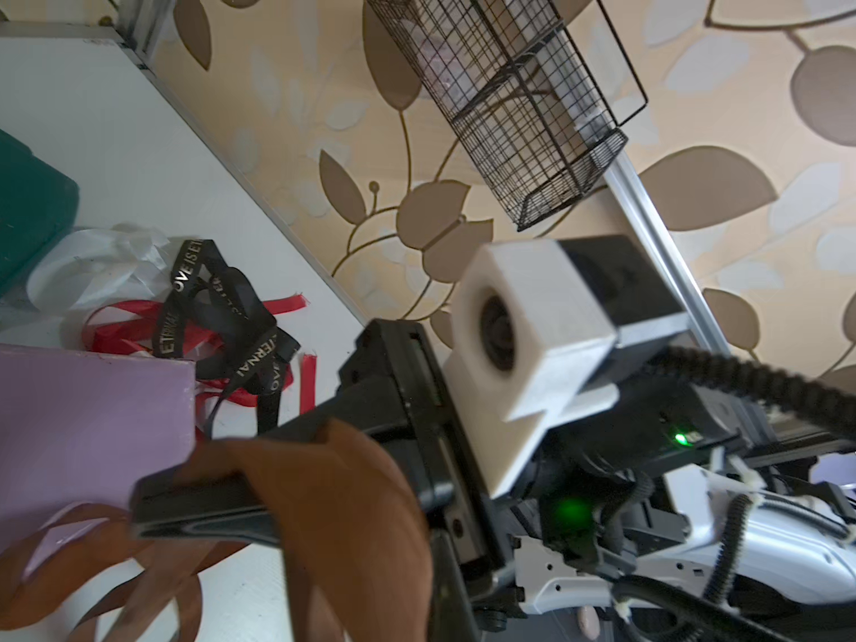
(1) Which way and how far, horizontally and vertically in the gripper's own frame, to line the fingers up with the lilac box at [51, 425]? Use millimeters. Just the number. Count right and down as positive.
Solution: (-240, 69)
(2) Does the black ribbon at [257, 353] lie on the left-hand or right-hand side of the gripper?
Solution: left
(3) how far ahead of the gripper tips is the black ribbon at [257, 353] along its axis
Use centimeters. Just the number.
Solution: 29.7
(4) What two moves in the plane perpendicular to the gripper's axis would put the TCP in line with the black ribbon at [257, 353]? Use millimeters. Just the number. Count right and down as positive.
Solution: (-180, 111)
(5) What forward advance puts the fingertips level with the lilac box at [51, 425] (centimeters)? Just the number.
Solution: 13.0
